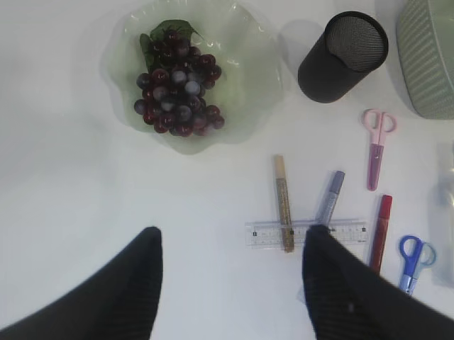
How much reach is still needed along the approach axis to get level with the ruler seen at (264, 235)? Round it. approximately 29 cm
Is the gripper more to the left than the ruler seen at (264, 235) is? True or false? true
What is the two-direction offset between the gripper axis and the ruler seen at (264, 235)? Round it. 4 cm to the right and 19 cm down
